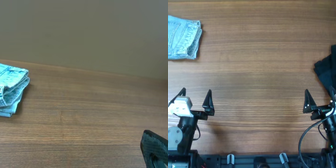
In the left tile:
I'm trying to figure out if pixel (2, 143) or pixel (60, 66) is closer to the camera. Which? pixel (2, 143)
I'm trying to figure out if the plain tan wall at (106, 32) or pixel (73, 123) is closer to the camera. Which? pixel (73, 123)
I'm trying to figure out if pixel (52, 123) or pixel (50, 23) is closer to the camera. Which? pixel (52, 123)
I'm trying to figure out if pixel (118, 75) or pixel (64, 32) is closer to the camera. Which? pixel (64, 32)
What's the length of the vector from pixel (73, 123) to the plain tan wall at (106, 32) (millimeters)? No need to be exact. 384
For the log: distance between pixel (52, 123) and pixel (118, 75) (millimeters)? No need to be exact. 429
